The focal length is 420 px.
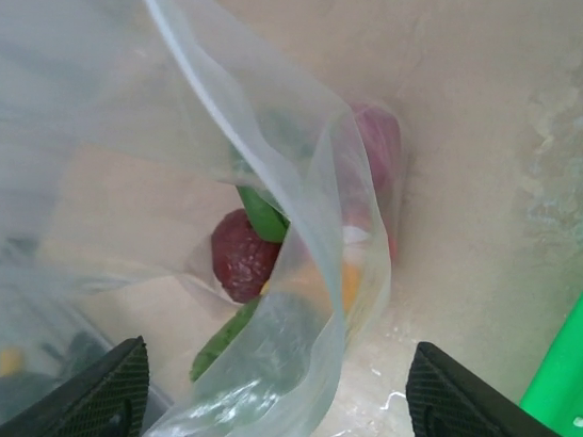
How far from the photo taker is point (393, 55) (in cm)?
35.3

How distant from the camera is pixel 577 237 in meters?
0.280

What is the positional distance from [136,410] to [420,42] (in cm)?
34.5

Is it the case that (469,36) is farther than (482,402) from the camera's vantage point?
Yes

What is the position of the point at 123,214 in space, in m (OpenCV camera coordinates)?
(-0.196, -0.004, 0.481)

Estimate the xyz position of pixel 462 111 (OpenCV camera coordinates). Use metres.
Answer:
(0.129, -0.081, 0.322)

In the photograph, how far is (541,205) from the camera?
0.955ft

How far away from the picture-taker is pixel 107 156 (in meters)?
0.504

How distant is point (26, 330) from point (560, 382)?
555 millimetres

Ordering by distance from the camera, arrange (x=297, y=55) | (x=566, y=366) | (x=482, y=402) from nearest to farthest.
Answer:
(x=482, y=402) < (x=566, y=366) < (x=297, y=55)

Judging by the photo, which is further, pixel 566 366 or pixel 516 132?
pixel 516 132

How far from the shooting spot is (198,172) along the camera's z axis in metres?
0.439

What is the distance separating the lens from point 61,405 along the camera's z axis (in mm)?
64

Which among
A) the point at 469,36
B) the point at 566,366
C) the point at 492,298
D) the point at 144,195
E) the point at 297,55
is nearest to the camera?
the point at 566,366

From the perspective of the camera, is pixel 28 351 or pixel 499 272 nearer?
pixel 499 272

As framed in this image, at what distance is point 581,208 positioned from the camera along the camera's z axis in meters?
0.281

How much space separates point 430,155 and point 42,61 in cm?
47.3

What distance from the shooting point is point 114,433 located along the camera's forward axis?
80mm

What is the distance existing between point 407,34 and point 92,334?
457 mm

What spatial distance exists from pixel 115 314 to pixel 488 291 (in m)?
0.383

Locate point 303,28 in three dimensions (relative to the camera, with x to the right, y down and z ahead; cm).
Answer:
(1.1, -18.0, 39.7)

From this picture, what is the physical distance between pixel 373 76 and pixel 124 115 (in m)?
0.299

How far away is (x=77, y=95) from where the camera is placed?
1.697ft
